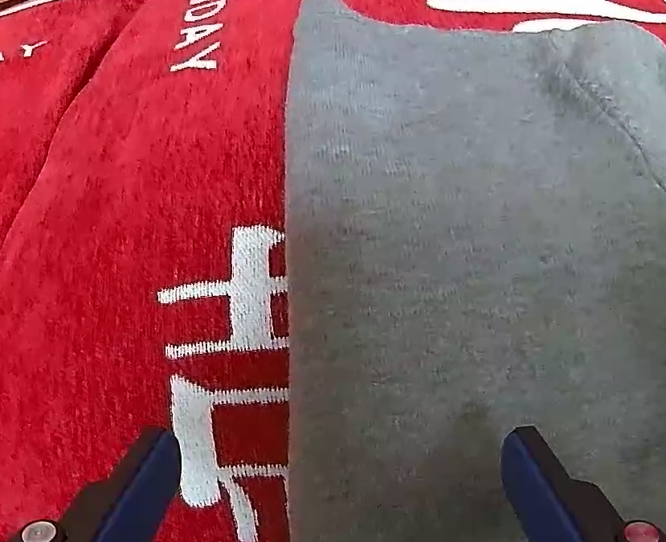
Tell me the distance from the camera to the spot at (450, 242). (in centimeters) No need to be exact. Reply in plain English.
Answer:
Close to 16 cm.
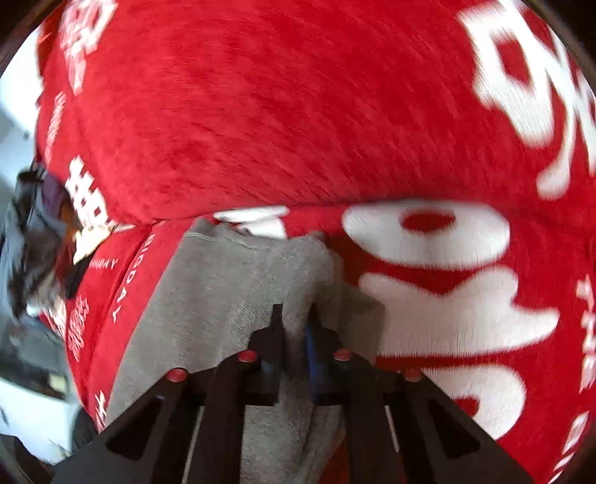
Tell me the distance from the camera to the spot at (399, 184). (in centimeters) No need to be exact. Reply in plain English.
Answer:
Close to 13 cm.
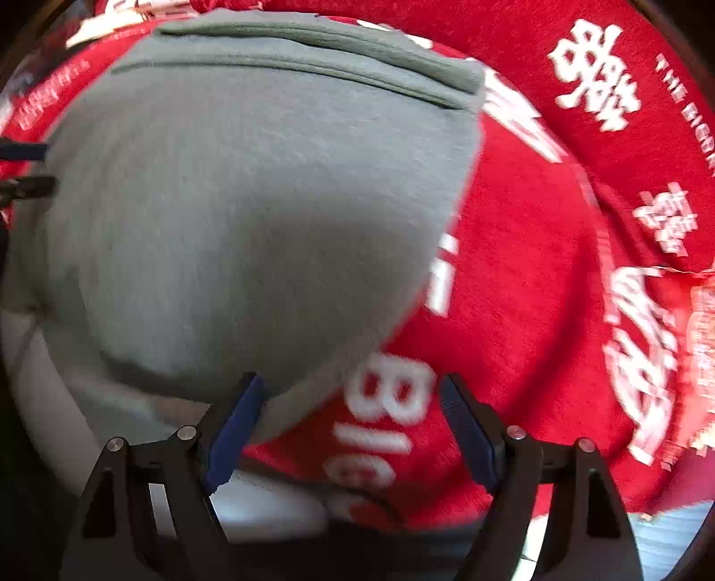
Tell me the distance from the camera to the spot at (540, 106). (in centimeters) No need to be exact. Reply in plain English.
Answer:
Close to 27 cm.
